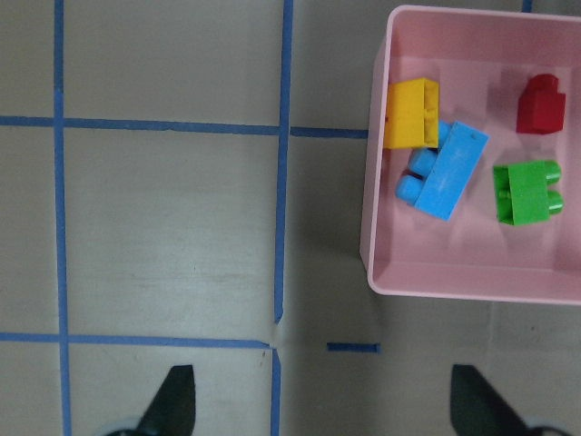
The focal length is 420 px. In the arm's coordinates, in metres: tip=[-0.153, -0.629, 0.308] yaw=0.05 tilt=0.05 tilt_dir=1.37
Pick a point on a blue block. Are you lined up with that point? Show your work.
Blue block: at (432, 190)
Going straight down, the gripper lands at: (302, 253)
Offset right in the image ≈ 0.132 m
Offset up in the image ≈ 0.069 m
Image right, in the arm's axes = (cos(yaw), sin(yaw)) = (cos(0.05), sin(0.05)) = (0.999, 0.050)
Image up, in the arm's axes = (-sin(yaw), cos(yaw)) = (-0.050, 0.999)
Move = offset right × image right + offset up × image up = 0.132 × (0.999, 0.050) + 0.069 × (-0.050, 0.999) = (0.128, 0.076) m
Goal = tip + move = (-0.153, -0.629) + (0.128, 0.076) = (-0.025, -0.553) m
Length of the move = √(0.128² + 0.076²) = 0.149 m
Lined up (within 0.02 m)? 0.149 ≥ 0.02, so no
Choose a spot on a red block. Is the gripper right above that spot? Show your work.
Red block: at (541, 102)
Going straight down, the gripper lands at: (302, 253)
Offset right in the image ≈ 0.238 m
Offset up in the image ≈ 0.153 m
Image right, in the arm's axes = (cos(yaw), sin(yaw)) = (cos(0.05), sin(0.05)) = (0.999, 0.050)
Image up, in the arm's axes = (-sin(yaw), cos(yaw)) = (-0.050, 0.999)
Move = offset right × image right + offset up × image up = 0.238 × (0.999, 0.050) + 0.153 × (-0.050, 0.999) = (0.230, 0.165) m
Goal = tip + move = (-0.153, -0.629) + (0.230, 0.165) = (0.077, -0.464) m
Length of the move = √(0.230² + 0.165²) = 0.283 m
Lined up (within 0.02 m)? 0.283 ≥ 0.02, so no
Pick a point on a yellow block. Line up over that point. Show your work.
Yellow block: at (412, 99)
Going straight down, the gripper lands at: (302, 253)
Offset right in the image ≈ 0.111 m
Offset up in the image ≈ 0.159 m
Image right, in the arm's axes = (cos(yaw), sin(yaw)) = (cos(0.05), sin(0.05)) = (0.999, 0.050)
Image up, in the arm's axes = (-sin(yaw), cos(yaw)) = (-0.050, 0.999)
Move = offset right × image right + offset up × image up = 0.111 × (0.999, 0.050) + 0.159 × (-0.050, 0.999) = (0.103, 0.164) m
Goal = tip + move = (-0.153, -0.629) + (0.103, 0.164) = (-0.050, -0.465) m
Length of the move = √(0.103² + 0.164²) = 0.194 m
Lined up before moving (within 0.02 m)? 0.194 ≥ 0.02, so no
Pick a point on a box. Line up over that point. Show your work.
Box: at (483, 54)
Going straight down, the gripper lands at: (302, 253)
Offset right in the image ≈ 0.188 m
Offset up in the image ≈ 0.206 m
Image right, in the arm's axes = (cos(yaw), sin(yaw)) = (cos(0.05), sin(0.05)) = (0.999, 0.050)
Image up, in the arm's axes = (-sin(yaw), cos(yaw)) = (-0.050, 0.999)
Move = offset right × image right + offset up × image up = 0.188 × (0.999, 0.050) + 0.206 × (-0.050, 0.999) = (0.178, 0.215) m
Goal = tip + move = (-0.153, -0.629) + (0.178, 0.215) = (0.025, -0.414) m
Length of the move = √(0.178² + 0.215²) = 0.279 m
Lined up before moving (within 0.02 m)? 0.279 ≥ 0.02, so no
